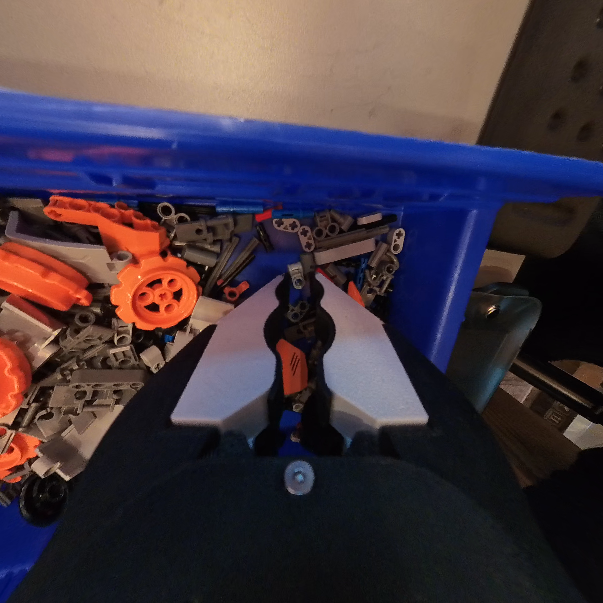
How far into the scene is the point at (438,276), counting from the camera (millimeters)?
I'd estimate 135 millimeters.
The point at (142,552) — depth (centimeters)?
Depth: 4.0 centimeters.
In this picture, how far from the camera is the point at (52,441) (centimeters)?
13.6 centimeters or so.
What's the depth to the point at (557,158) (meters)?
The depth is 0.055 meters.
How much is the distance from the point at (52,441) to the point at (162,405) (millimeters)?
Somewhere around 129 millimeters.
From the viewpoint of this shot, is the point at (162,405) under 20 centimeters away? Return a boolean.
True
